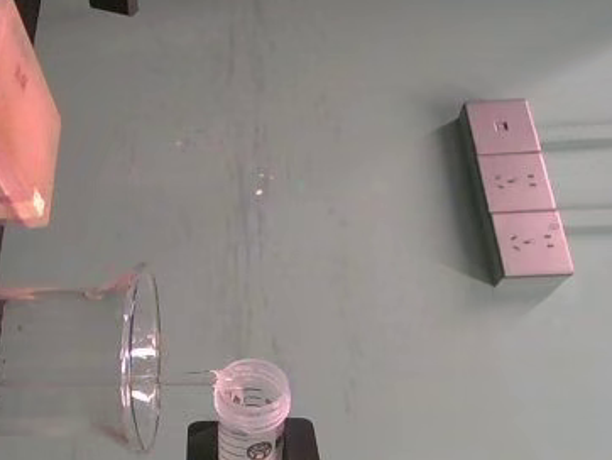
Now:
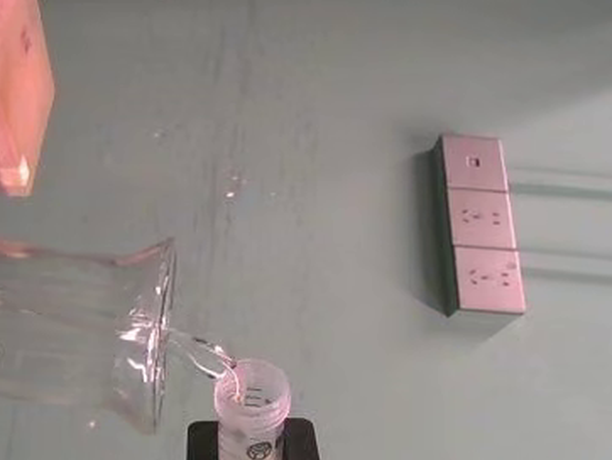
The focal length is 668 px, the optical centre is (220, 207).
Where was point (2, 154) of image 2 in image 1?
[14, 190]
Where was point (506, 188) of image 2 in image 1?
[538, 148]
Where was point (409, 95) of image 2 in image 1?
[427, 68]
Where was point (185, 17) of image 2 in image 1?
[192, 23]
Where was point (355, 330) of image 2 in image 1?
[401, 312]
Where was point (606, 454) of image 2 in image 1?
out of view
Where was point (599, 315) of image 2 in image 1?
out of view
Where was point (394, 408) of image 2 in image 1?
[451, 385]
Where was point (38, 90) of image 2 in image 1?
[42, 122]
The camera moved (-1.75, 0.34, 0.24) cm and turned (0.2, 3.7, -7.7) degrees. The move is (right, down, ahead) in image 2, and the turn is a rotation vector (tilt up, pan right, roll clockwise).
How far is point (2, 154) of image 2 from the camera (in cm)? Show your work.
Match in image 1: (14, 190)
Lens distortion: small
Corrected for the turn = (14, 190) rotated by (-0.2, -3.7, 7.7) degrees = (-30, 161)
Parallax in x = -30 − 2 = -32 px
Pixels from centre = -30 − 220 = -250 px
Depth = (focal length × move right − pixels from centre × move ahead) ÷ parallax = (668 × (-1.75) − (-250) × 0.24) ÷ (-32) = (-1169 − (-60)) ÷ (-32) = -1109 ÷ (-32) = 34.7 cm
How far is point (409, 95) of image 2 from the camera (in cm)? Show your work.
Match in image 1: (427, 68)
Lens distortion: small
Corrected for the turn = (427, 68) rotated by (-0.2, -3.7, 7.7) degrees = (397, 99)
Parallax in x = 397 − 409 = -12 px
Pixels from centre = 397 − 220 = 177 px
Depth = (focal length × move right − pixels from centre × move ahead) ÷ parallax = (668 × (-1.75) − 177 × 0.24) ÷ (-12) = (-1169 − 42.48) ÷ (-12) = -1211.48 ÷ (-12) = 101.0 cm
